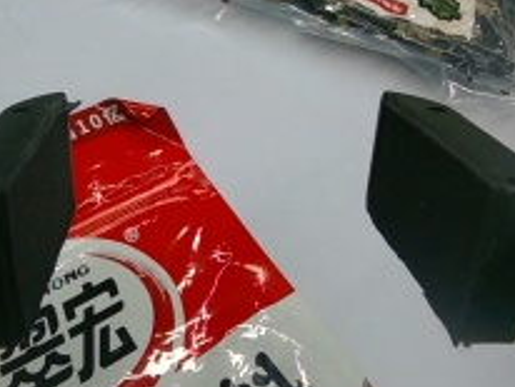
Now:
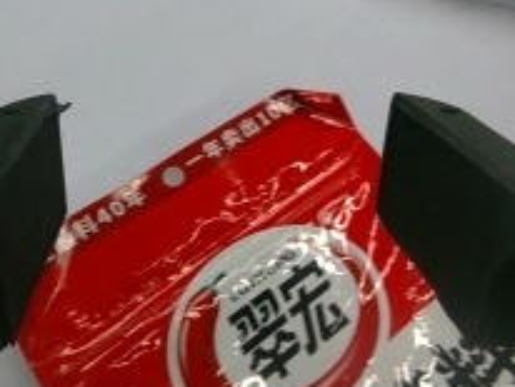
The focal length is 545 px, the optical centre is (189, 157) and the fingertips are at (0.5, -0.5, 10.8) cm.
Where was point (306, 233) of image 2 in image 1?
[109, 249]
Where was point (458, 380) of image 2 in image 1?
out of view
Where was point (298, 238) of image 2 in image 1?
[100, 253]
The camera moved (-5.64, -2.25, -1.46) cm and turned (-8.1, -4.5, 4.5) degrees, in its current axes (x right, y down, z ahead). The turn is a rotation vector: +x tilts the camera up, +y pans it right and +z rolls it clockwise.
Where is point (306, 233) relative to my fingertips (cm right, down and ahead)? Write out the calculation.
In image 1: (109, 249)
Lens distortion: small
With the camera's turn undone = (109, 249) rotated by (8.1, 4.5, -4.5) degrees = (157, 175)
Shift in x = 157 - 306 = -149 px
Pixels from centre = 157 - 189 = -32 px
Depth = (focal length * move right - pixels from centre * move ahead) / shift = (545 * (-5.64) - (-32) * (-1.46)) / (-149) = (-3073.8 - 46.72) / (-149) = -3120.52 / (-149) = 20.9 cm
Right of the camera = (x - centre x) * depth / focal length = (306 - 189) * 20.9 / 545 = 4.5 cm
Down from the camera = (y - centre y) * depth / focal length = (233 - 157) * 20.9 / 545 = 2.9 cm
Offset = (right, down, depth) - fingertips = (4.5, 2.9, 20.9) - (0.5, -0.5, 10.8) = (4.0, 3.4, 10.1) cm
Would closing now pinch that exact spot? no
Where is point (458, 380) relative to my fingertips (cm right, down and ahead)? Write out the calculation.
In image 1: out of view, so can't triangulate
Estimated depth ≈ 17.9 cm
Right of the camera = (x - centre x) * depth / focal length = (458 - 189) * 17.9 / 545 = 8.8 cm
Down from the camera = (y - centre y) * depth / focal length = (380 - 157) * 17.9 / 545 = 7.3 cm
Offset = (right, down, depth) - fingertips = (8.8, 7.3, 17.9) - (0.5, -0.5, 10.8) = (8.3, 7.8, 7.1) cm
Would closing now pinch that exact spot? no
